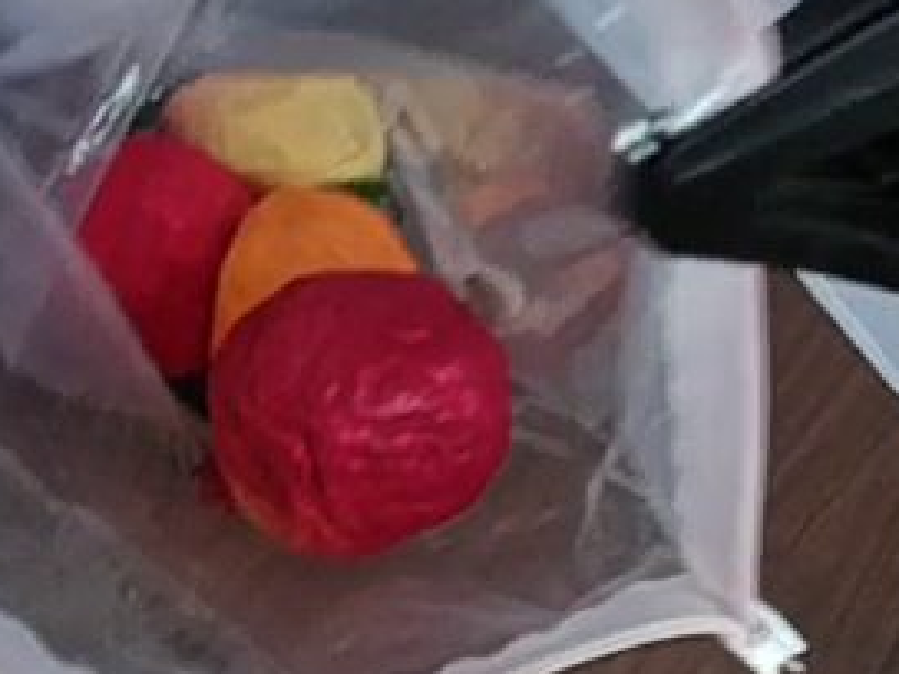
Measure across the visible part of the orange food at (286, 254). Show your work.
Physical size ≈ 5.1 cm
Edge pixels: (219, 282), (384, 215)
Apparent size = √((384 - 219)² + (282 - 215)²) = 178 px
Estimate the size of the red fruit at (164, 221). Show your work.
Physical size ≈ 5.8 cm
Edge pixels: (132, 329), (187, 145)
Apparent size = √((187 - 132)² + (329 - 145)²) = 192 px
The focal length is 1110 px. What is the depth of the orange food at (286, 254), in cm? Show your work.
Distance = focal length × physical size / apparent size = 1110 × 5.1 / 178 = 31.8 cm
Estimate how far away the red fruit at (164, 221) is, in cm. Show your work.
Distance = focal length × physical size / apparent size = 1110 × 5.8 / 192 = 33.5 cm
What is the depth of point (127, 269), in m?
0.31
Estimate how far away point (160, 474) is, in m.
0.31
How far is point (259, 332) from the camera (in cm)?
26.5
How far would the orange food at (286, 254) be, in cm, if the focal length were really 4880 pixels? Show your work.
Distance = focal length × physical size / apparent size = 4880 × 5.1 / 178 = 139.8 cm
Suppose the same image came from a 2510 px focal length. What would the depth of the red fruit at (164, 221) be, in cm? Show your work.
Distance = focal length × physical size / apparent size = 2510 × 5.8 / 192 = 75.8 cm
